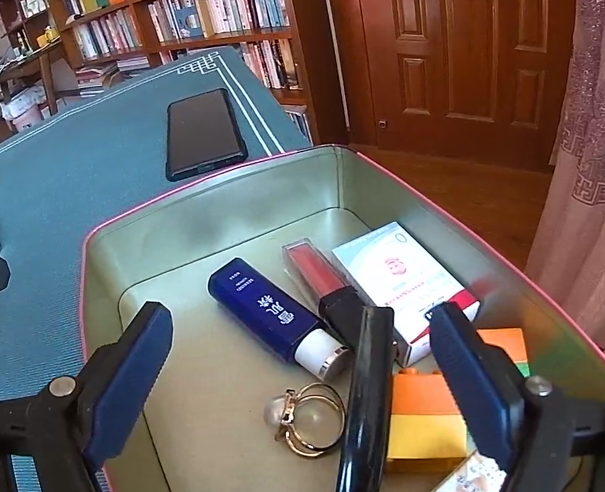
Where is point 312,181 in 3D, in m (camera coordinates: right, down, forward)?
(0.007, -0.043, 0.258)

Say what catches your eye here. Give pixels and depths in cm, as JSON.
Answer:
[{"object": "red lipstick", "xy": [313, 270], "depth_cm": 21.6}, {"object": "orange-yellow brick", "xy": [425, 427], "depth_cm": 13.4}, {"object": "pink tin box", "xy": [206, 204], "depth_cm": 23.4}, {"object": "black comb", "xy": [360, 420], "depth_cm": 13.4}, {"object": "white carton", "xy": [400, 270], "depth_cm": 20.0}, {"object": "blue tube", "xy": [269, 315], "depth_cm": 19.3}]

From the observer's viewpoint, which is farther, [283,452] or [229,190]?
[229,190]

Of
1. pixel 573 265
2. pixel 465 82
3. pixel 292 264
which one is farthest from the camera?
pixel 465 82

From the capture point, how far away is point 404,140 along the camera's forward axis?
1.464 metres

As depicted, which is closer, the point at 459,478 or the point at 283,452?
the point at 459,478

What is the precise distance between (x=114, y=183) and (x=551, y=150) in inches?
54.22

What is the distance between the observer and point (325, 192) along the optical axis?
10.51 inches

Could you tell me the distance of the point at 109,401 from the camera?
0.230 ft

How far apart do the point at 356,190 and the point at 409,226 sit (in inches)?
1.98

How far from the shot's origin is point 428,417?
0.137m

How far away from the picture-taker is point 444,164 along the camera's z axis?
1398 mm

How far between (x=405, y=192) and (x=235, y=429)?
0.153m

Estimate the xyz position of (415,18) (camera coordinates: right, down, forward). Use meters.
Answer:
(0.381, -0.746, 1.073)

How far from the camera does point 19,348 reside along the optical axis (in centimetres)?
23.1

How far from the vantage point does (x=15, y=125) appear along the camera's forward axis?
233.5cm

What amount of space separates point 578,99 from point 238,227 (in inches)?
24.85

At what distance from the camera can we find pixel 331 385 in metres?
0.181
